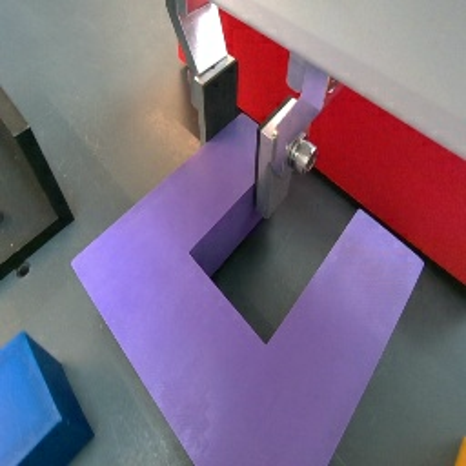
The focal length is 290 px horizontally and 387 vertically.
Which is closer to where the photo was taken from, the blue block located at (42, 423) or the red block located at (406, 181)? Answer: the blue block
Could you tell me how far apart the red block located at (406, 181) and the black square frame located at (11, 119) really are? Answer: 18 centimeters
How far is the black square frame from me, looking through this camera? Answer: 12 centimeters
